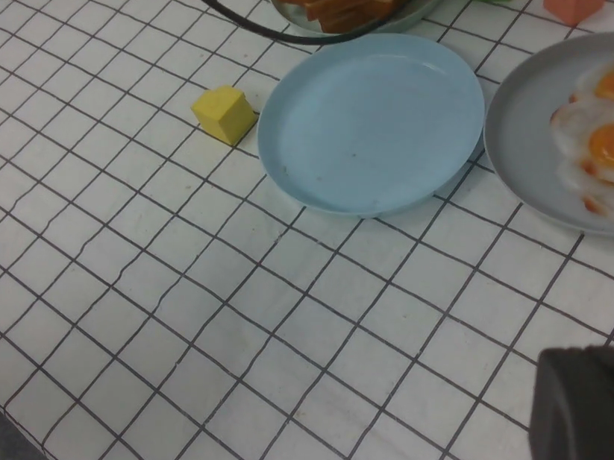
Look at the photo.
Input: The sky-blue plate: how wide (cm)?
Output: 18.5
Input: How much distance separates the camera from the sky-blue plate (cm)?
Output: 57.0
